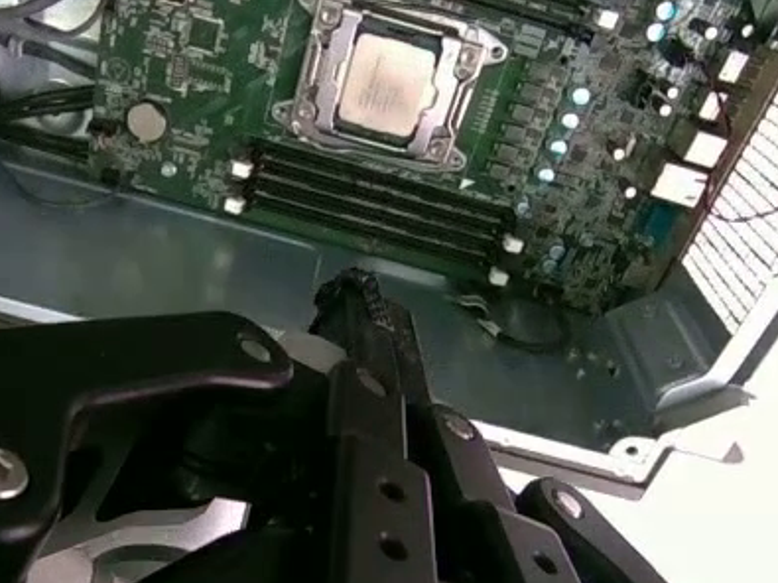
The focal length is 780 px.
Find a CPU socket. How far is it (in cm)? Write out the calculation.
Location: (390, 71)
Endpoints: (363, 155), (408, 4)
Size in pixels = √((408 − 363)² + (155 − 4)²) = 158 px
Physical size ≈ 7.4 cm
Distance from the camera = focal length × physical size / size in pixels = 780 × 7.4 / 158 = 36.5 cm
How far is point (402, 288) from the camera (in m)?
0.428
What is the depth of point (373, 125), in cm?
39.3
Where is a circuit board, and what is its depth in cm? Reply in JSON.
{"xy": [448, 93], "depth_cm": 38.2}
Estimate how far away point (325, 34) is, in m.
0.374
